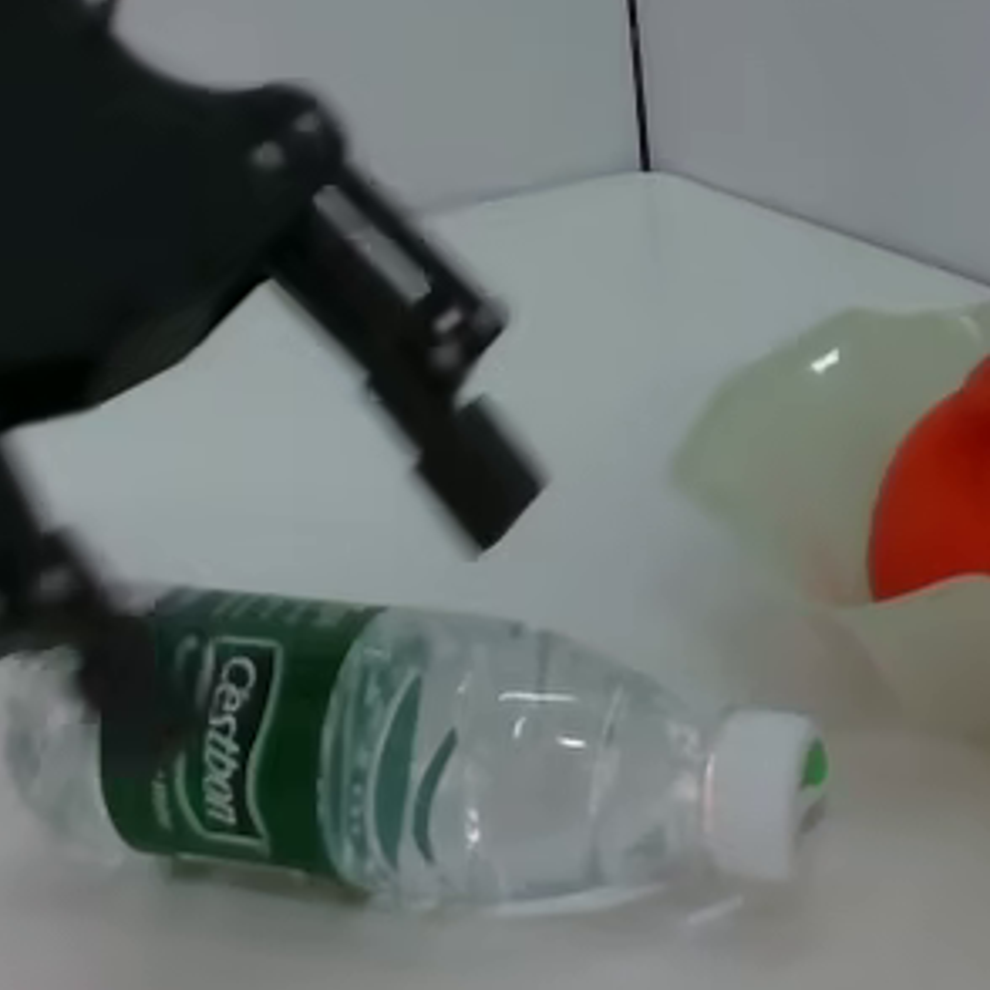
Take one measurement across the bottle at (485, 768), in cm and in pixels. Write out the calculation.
True size ≈ 17.8 cm
Edge pixels: (8, 700), (811, 815)
Size in the image = √((811 − 8)² + (815 − 700)²) = 811 px
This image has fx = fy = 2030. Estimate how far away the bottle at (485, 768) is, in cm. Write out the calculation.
Depth = focal length × true size ÷ size in the image = 2030 × 17.8 ÷ 811 = 44.6 cm
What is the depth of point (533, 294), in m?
0.85
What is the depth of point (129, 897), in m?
0.45
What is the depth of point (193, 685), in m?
0.43
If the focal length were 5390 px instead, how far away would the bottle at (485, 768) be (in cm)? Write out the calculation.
Depth = focal length × true size ÷ size in the image = 5390 × 17.8 ÷ 811 = 118.3 cm
